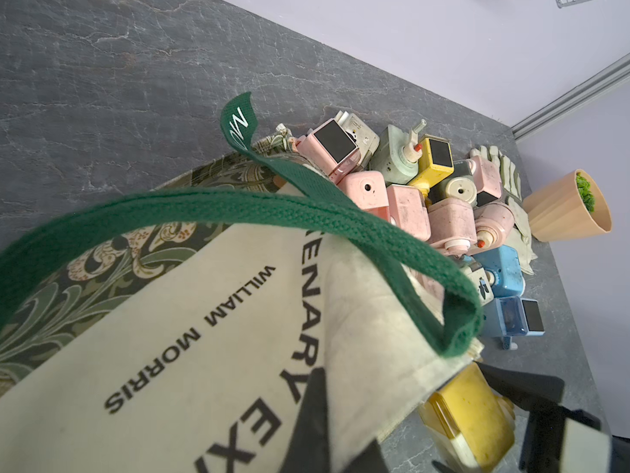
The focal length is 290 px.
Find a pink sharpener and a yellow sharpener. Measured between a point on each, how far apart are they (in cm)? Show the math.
Pink sharpener: at (406, 206), depth ≈ 39.0 cm
Yellow sharpener: at (435, 166), depth ≈ 42.5 cm
Gap across the image ≈ 7.7 cm
Depth gap = 42.5 - 39.0 = 3.5 cm
Straight-line distance = sqrt(gap across the image^2 + depth gap^2) = sqrt(7.7^2 + 3.5^2) = 8.5 cm
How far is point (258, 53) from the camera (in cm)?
44.6
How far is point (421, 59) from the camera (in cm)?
59.5
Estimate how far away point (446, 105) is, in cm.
68.3
